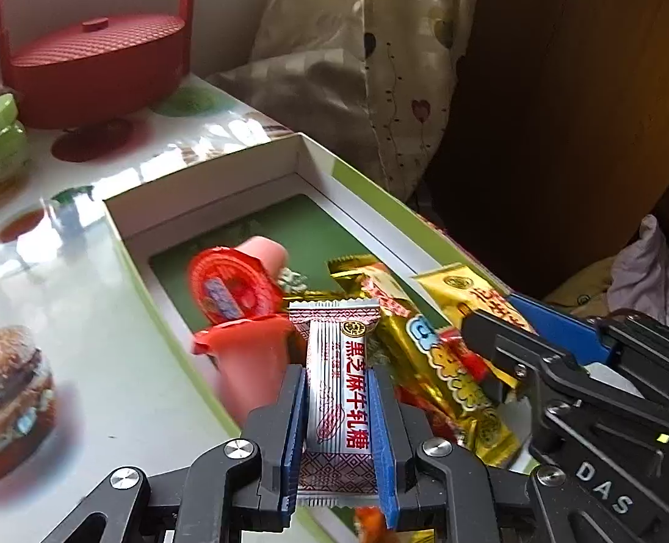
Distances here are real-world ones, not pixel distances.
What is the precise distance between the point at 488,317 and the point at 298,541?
4.86 inches

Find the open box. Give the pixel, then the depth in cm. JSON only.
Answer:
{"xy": [212, 182], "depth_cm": 23.2}

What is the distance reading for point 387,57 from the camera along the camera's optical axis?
0.532 metres

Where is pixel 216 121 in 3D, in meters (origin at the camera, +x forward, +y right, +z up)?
(0.326, -0.112, 0.144)

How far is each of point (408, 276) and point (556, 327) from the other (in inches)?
4.04

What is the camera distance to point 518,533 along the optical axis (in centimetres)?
6.2

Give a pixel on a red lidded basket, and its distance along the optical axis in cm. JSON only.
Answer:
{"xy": [97, 49], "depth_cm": 25.6}

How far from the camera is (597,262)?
780 mm

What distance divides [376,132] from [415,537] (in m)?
0.565

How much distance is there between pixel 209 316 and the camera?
0.587 ft

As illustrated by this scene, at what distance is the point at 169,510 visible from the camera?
2.47 inches

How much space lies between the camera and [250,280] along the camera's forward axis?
0.533ft

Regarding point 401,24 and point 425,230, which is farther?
point 401,24

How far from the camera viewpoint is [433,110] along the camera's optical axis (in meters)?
0.603

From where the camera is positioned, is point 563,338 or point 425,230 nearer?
point 563,338

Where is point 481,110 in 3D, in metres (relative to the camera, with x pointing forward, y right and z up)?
(0.787, 0.350, 0.386)

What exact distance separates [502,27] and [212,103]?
624 mm

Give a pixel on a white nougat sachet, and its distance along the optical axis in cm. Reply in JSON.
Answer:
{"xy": [337, 404], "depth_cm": 10.9}

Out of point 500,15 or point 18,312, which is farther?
point 500,15

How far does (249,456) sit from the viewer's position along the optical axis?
0.076m
